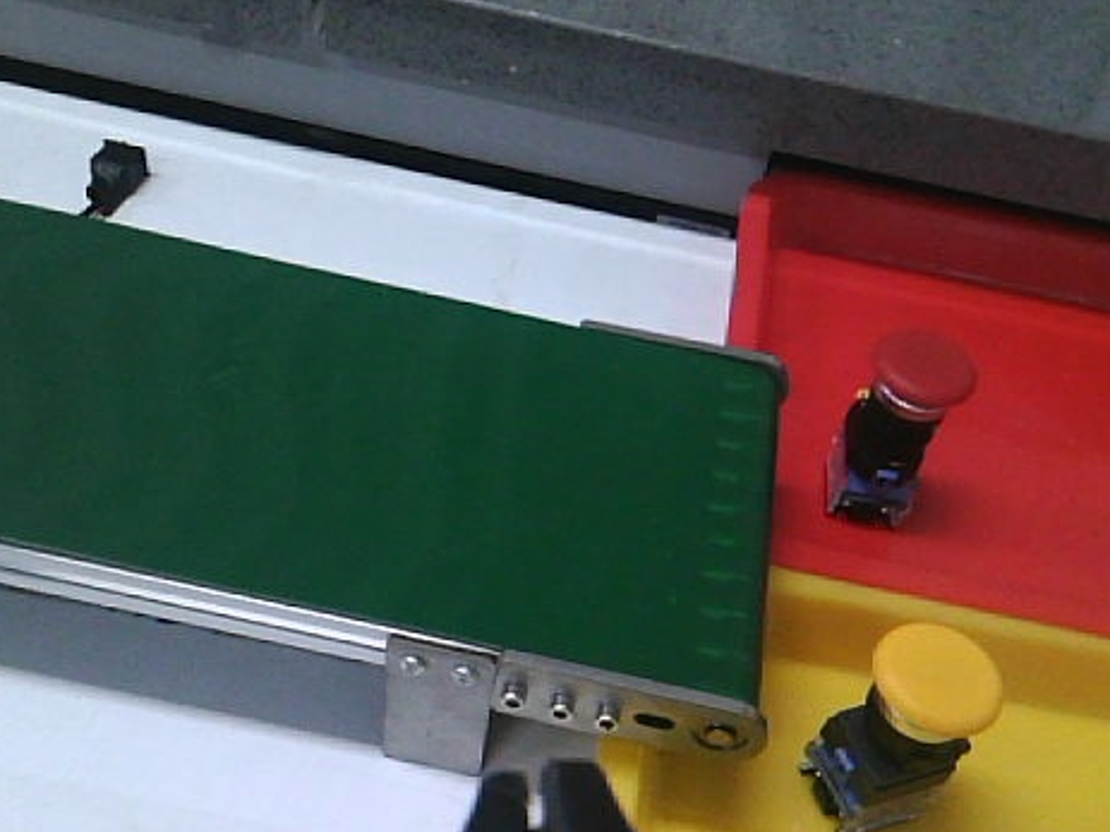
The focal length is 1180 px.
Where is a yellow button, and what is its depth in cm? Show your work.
Location: (938, 684)
Endpoints: (876, 682), (1000, 682)
Apparent size = 1000 - 876 = 124 px
Actual size ≈ 3.6 cm
Depth = focal length * actual size / apparent size = 1180 * 3.6 / 124 = 34.3 cm
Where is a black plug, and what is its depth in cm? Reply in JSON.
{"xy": [118, 169], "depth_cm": 56.3}
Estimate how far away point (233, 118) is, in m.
0.617
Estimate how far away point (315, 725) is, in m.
0.397
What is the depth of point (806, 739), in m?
0.414
